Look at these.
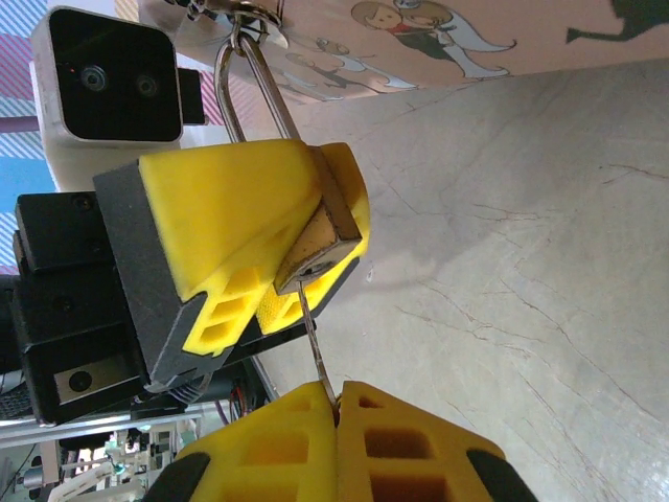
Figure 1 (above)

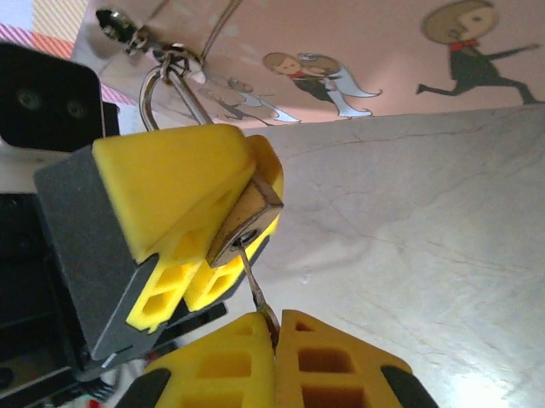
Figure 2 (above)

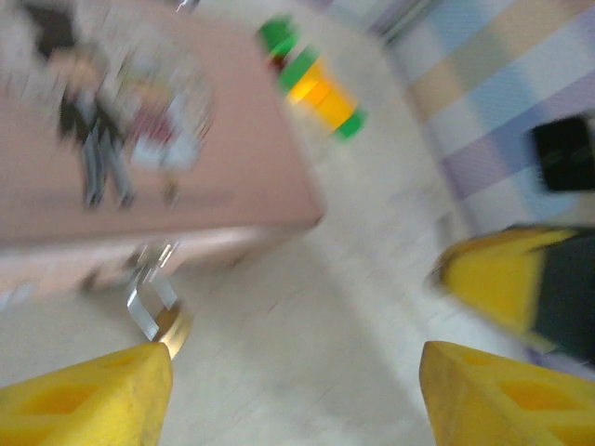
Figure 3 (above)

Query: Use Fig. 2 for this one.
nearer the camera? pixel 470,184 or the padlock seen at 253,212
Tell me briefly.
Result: The padlock seen at 253,212 is closer.
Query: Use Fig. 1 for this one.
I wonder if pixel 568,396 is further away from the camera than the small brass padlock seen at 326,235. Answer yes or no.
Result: Yes.
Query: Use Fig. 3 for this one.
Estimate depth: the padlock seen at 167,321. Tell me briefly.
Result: Roughly 22.5cm.
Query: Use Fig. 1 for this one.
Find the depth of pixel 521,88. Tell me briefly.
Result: It's about 14.3cm away.
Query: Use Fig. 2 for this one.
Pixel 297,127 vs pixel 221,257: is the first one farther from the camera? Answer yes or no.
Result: Yes.
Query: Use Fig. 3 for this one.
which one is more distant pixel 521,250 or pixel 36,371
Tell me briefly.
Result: Pixel 36,371 is further.
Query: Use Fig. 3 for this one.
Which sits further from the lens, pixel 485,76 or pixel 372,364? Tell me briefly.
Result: Farther: pixel 485,76
